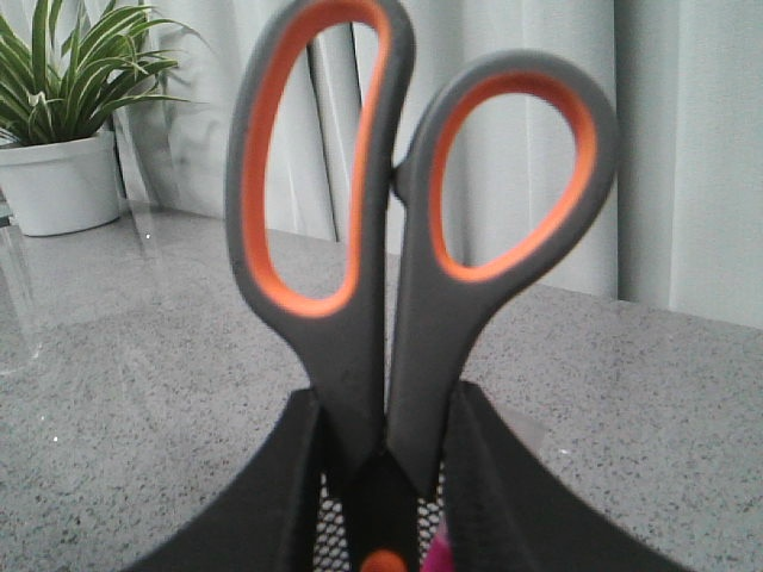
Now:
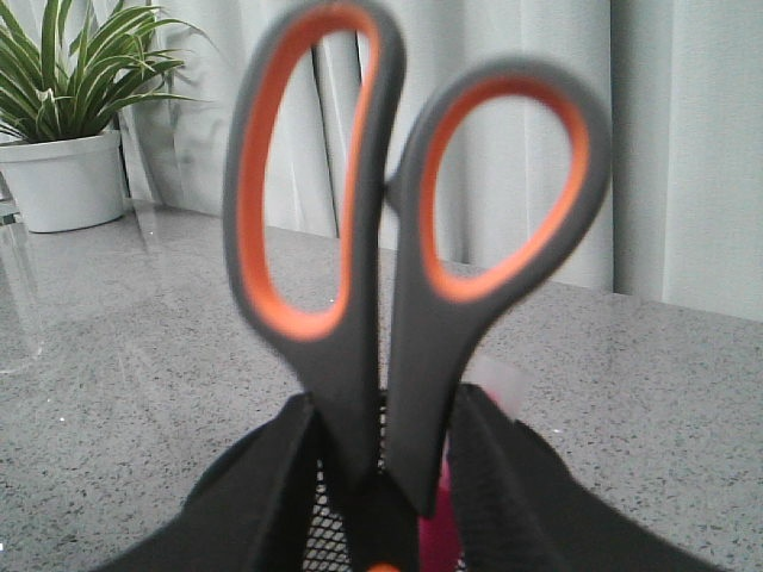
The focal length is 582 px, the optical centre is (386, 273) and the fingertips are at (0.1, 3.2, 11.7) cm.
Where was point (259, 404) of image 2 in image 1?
[257, 423]
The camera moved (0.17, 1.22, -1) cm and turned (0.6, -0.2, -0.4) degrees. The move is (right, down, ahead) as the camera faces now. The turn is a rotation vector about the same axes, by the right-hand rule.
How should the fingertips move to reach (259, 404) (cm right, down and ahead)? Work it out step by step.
Match in image 1: (257, 423)
Lens distortion: small
Corrected for the turn = (257, 423) rotated by (-0.6, 0.2, 0.4) degrees = (258, 428)
Shift in y = 428 - 404 = 24 px
Pixels from centre = 428 - 273 = 155 px
Depth = (focal length * move down - pixels from centre * move ahead) / shift = (582 * 1.22 - 155 * (-1)) / 24 = (710.04 - (-155)) / 24 = 865.04 / 24 = 36.0 cm
Right of the camera = (x - centre x) * depth / focal length = (259 - 386) * 36.0 / 582 = -7.9 cm
Down from the camera = (y - centre y) * depth / focal length = (404 - 273) * 36.0 / 582 = 8.1 cm
From the fingertips = (right, down, depth) - fingertips = (-7.9, 8.1, 36.0) - (0.1, 3.2, 11.7) = (-8.0, 4.9, 24.3) cm
Is that point where the fingertips would close? no
